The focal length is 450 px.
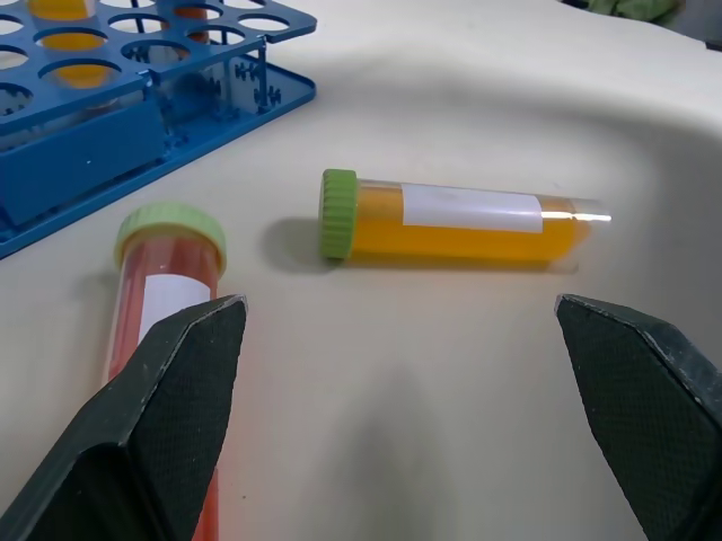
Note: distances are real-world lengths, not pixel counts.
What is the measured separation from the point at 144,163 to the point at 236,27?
87 millimetres

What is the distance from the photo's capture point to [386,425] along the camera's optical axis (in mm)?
130

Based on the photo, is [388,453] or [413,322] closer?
[388,453]

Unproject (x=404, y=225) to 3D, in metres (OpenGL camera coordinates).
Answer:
(0.017, 0.018, -0.166)

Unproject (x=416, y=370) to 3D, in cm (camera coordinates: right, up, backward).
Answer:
(1.9, -3.1, -14.5)

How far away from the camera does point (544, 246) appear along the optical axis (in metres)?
0.18

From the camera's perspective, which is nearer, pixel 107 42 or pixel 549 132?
pixel 107 42

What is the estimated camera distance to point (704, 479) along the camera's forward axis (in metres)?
0.06

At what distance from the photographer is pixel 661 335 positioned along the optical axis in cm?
7.2

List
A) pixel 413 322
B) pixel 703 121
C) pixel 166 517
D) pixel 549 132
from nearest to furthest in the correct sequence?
pixel 166 517 < pixel 413 322 < pixel 549 132 < pixel 703 121

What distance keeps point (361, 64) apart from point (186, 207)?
0.744ft

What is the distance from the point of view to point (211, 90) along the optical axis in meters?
0.26

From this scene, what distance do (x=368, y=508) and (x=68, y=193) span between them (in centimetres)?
15.9

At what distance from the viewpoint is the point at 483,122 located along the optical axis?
27.9 centimetres

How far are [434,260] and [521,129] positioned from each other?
0.15 meters

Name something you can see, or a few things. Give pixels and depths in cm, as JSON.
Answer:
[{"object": "red tube", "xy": [158, 295], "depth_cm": 12.3}, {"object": "yellow tube", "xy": [450, 222], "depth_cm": 16.8}]

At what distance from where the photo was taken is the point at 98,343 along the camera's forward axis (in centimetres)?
14.1

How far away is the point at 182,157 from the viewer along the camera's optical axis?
214 mm
